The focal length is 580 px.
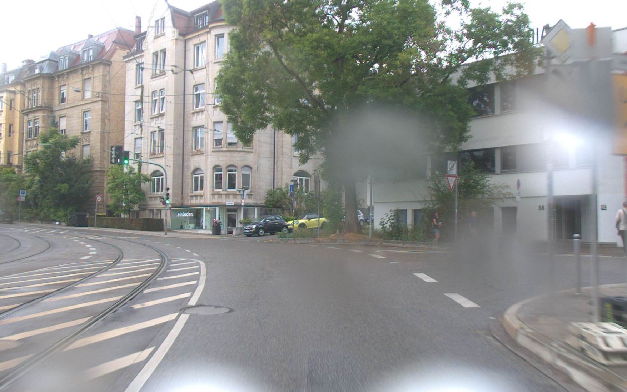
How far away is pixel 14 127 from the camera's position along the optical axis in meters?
77.1

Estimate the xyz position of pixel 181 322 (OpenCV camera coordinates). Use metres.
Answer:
(-1.75, 1.60, 7.67)

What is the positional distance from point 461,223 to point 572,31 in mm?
22789

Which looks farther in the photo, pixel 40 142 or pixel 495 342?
pixel 40 142

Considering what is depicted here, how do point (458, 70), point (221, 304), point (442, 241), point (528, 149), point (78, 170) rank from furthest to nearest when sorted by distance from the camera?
point (78, 170) → point (528, 149) → point (458, 70) → point (442, 241) → point (221, 304)

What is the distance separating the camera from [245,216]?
55.6 metres

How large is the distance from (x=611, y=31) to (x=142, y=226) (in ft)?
163

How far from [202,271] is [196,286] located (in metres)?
2.98

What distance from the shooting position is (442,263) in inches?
594

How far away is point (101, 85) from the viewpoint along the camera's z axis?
65.0 meters

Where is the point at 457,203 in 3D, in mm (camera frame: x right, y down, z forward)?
(7060, 363, 28165)

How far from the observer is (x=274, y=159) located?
52.7 meters

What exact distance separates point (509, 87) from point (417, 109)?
28.5 ft

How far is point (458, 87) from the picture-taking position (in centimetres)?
2738

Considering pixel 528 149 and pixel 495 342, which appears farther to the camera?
pixel 528 149

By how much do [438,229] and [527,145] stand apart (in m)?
7.25

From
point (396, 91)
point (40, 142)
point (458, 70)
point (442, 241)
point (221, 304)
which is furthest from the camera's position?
point (40, 142)

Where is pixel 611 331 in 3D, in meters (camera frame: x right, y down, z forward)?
(2.75, 1.19, 5.29)

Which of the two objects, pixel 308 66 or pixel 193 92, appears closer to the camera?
pixel 308 66

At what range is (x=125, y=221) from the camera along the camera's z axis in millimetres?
53534

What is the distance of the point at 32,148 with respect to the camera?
236ft

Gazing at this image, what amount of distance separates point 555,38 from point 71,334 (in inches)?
276

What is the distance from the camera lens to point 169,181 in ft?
175
